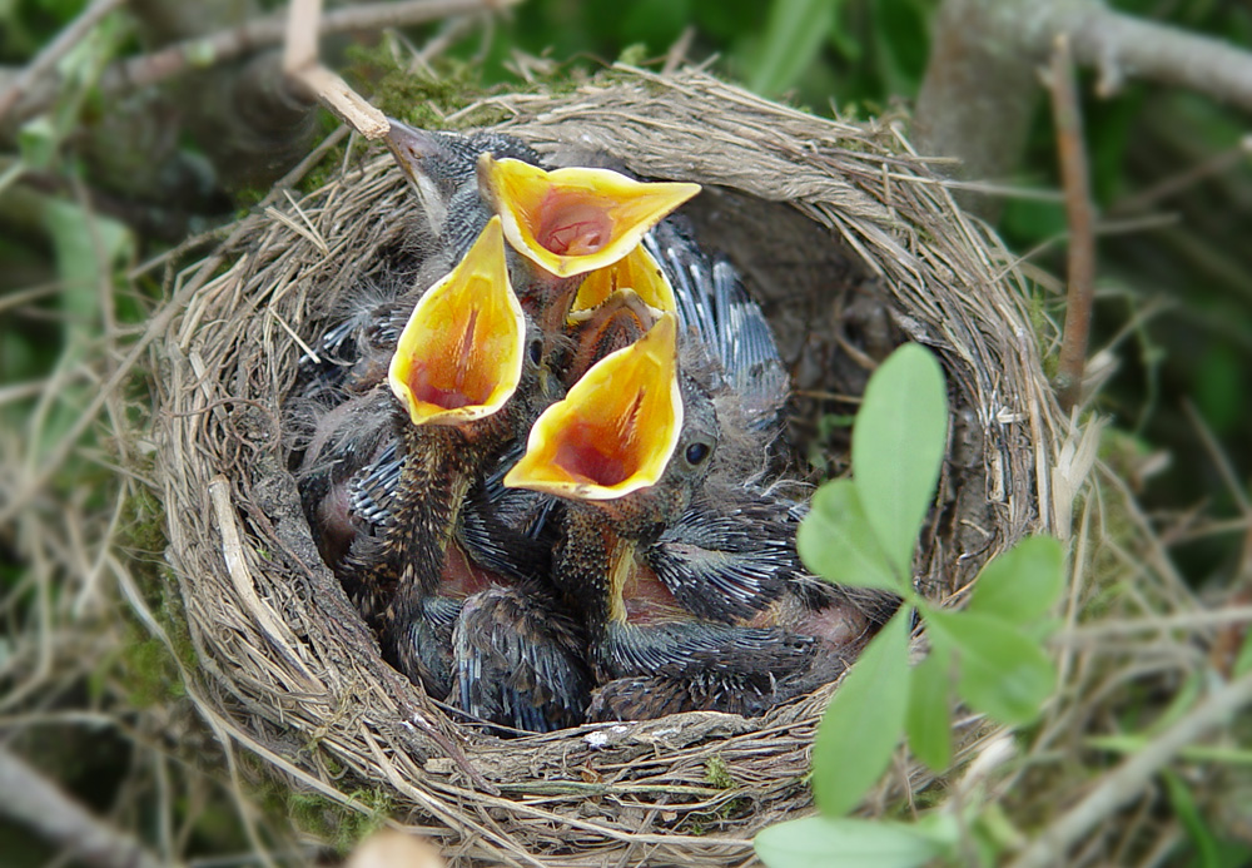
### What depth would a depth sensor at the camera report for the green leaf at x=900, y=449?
193 millimetres from the camera.

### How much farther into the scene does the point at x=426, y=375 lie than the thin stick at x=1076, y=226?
Looks like 38 millimetres.

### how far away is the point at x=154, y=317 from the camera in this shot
Estimated at 277 millimetres.

